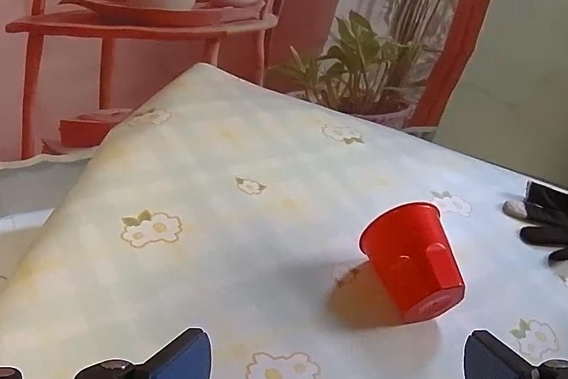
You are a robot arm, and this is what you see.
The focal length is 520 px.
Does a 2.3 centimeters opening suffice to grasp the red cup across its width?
Nope

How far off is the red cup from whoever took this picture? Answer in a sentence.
I'd say 35.6 centimeters.

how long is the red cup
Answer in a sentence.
I'd guess 8.2 centimeters.

